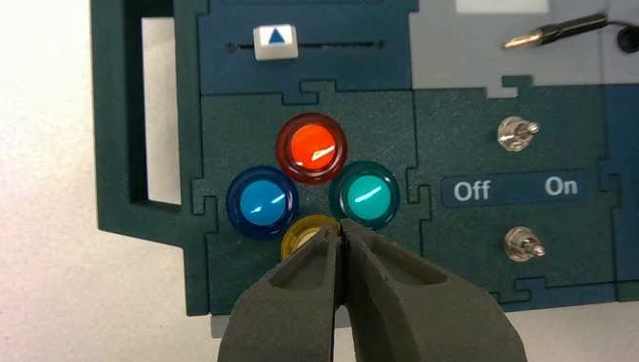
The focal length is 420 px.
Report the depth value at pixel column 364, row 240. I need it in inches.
4.7 in.
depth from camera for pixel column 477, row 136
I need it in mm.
202 mm.
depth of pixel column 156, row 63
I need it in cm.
26.7 cm.
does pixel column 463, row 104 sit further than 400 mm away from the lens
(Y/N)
N.
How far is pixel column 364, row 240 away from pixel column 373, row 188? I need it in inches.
2.8 in.
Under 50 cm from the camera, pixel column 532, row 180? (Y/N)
Y.
